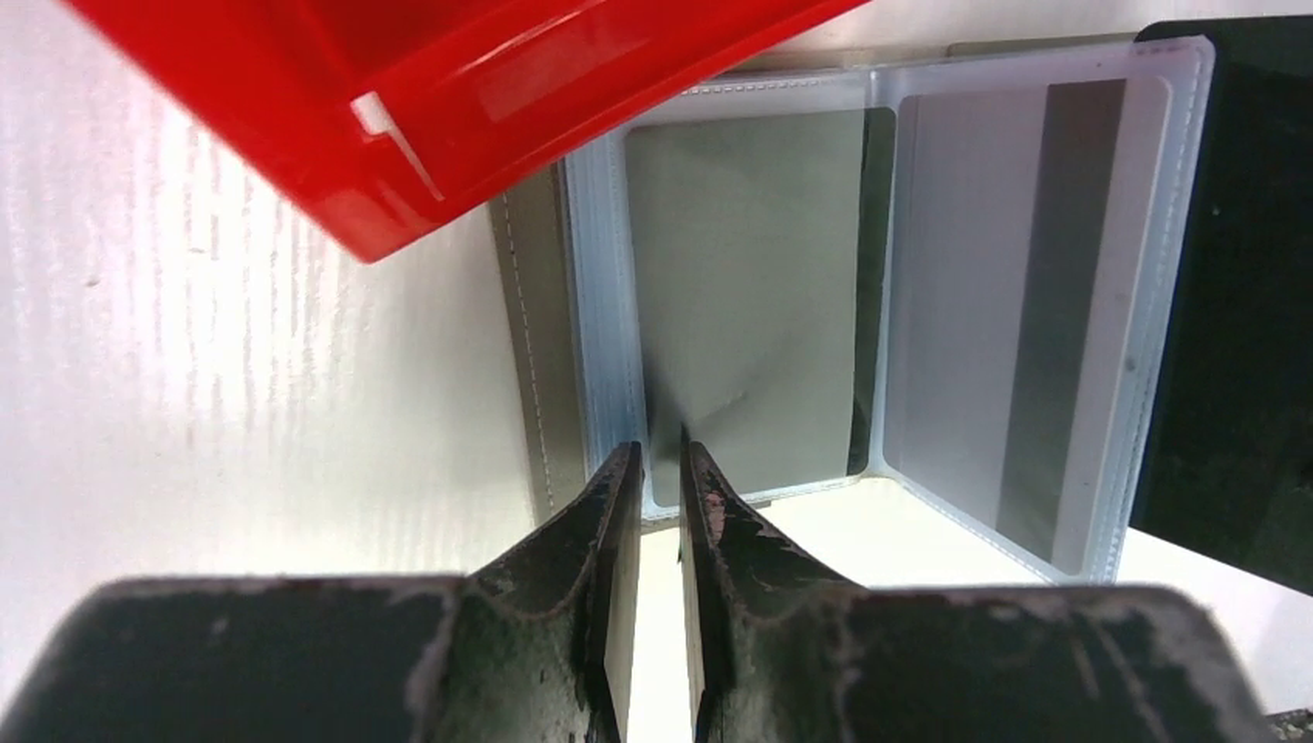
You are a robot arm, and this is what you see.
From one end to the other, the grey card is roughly 85 millimetres.
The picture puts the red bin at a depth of 86 millimetres.
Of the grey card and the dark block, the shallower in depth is the dark block.
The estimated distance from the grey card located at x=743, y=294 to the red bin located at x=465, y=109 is 70 millimetres.
